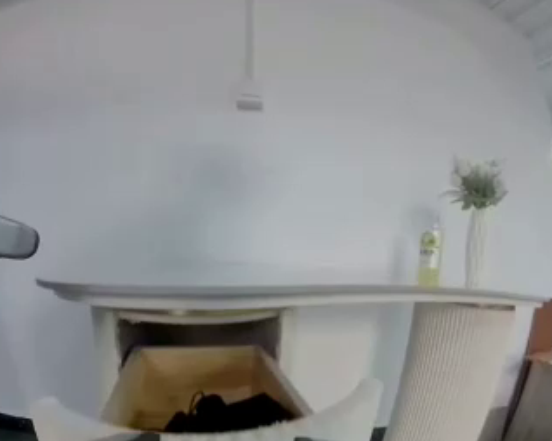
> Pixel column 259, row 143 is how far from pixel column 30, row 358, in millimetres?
1173 mm
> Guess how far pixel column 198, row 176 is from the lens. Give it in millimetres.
848 mm
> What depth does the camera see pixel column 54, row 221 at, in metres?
0.718 m
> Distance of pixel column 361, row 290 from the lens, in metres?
0.320 m
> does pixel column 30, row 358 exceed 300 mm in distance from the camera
yep
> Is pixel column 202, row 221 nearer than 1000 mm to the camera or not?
yep
